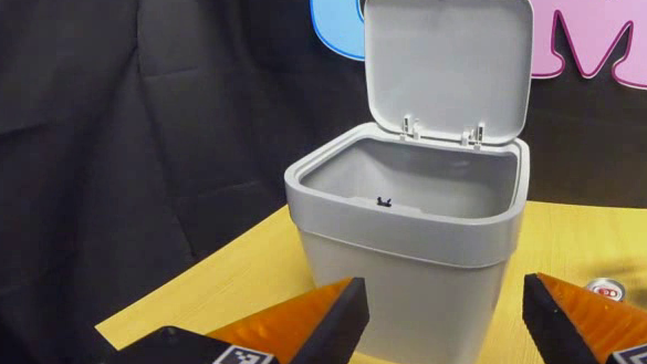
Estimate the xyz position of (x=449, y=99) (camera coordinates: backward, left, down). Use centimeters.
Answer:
(-37.6, -14.3, -10.8)

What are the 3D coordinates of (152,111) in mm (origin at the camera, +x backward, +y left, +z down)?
(-820, 453, -168)

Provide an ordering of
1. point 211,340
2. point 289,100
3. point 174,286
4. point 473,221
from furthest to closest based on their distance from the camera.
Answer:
point 289,100 → point 174,286 → point 473,221 → point 211,340

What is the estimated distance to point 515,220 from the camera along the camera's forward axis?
225 millimetres

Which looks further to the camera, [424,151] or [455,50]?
[424,151]

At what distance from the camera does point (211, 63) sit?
85.3 centimetres

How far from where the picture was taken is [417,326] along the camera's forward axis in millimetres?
331

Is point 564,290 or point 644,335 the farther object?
point 564,290

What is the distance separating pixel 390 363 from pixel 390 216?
0.297 meters

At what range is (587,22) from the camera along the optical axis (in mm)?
408

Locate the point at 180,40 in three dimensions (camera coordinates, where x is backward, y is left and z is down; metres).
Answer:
(-0.774, 0.385, -0.359)

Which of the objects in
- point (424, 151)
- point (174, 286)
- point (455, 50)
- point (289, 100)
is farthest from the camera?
point (289, 100)

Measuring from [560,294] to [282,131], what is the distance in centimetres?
86.3

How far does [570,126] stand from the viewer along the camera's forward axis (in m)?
0.544

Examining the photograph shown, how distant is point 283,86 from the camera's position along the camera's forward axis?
32.73 inches

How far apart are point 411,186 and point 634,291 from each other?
429 mm

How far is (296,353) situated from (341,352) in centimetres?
2.8

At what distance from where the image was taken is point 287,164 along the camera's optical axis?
3.253 ft

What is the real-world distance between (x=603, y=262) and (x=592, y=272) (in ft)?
0.128

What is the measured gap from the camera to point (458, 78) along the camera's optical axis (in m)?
0.355

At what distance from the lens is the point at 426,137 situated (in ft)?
1.368

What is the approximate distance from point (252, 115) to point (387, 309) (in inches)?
29.25

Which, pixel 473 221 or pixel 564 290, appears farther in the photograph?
pixel 473 221
